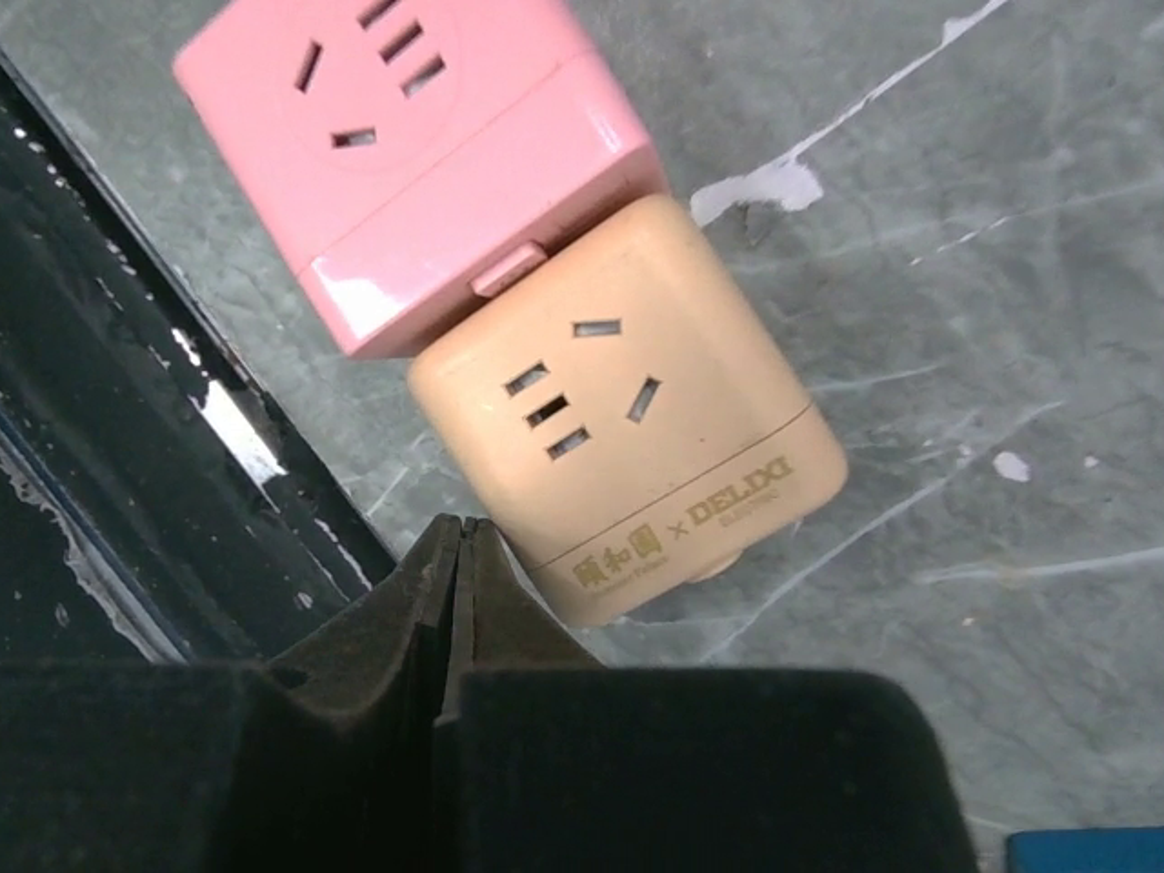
[INFO] the beige cube socket near (615,401) physical width: 2.1 inches
[INFO] sensor-to-beige cube socket near (615,401) distance: 5.0 inches
[INFO] the pink cube socket near (428,128) / the beige cube socket near (615,401) distance: 2.0 inches
